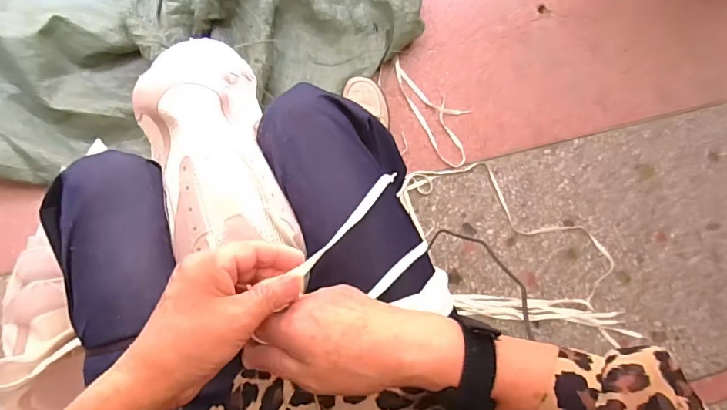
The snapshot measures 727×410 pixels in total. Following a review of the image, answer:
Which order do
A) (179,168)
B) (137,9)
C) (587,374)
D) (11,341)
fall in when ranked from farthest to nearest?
(137,9) > (11,341) > (179,168) > (587,374)

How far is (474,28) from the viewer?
38.23 inches

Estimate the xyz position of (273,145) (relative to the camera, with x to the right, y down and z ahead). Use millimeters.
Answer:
(-83, -55, 428)

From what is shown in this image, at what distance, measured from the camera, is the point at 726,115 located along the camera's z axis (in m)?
1.036

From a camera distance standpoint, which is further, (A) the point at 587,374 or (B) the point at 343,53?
(B) the point at 343,53

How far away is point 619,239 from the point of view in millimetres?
974

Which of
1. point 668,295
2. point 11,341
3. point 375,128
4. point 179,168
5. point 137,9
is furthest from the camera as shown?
point 668,295

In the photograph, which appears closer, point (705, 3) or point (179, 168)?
point (179, 168)

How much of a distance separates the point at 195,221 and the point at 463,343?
233mm

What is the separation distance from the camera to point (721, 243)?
100.2cm

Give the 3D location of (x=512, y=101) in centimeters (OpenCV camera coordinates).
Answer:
(31.5, -21.9, 97.6)

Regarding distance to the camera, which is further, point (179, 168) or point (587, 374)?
point (179, 168)

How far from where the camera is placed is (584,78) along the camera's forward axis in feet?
3.249

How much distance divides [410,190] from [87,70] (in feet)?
2.168

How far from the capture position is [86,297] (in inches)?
15.27

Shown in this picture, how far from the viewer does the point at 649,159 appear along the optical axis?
100.2 centimetres

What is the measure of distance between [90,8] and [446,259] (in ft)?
2.695

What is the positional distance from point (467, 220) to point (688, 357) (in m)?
0.577

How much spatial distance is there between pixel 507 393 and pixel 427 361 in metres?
0.052

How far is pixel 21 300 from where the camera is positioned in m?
0.567

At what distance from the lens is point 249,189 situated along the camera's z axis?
392 millimetres

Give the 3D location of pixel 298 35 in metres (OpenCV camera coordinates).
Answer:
(-0.128, -0.334, 0.909)

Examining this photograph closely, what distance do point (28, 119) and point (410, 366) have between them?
34.57 inches
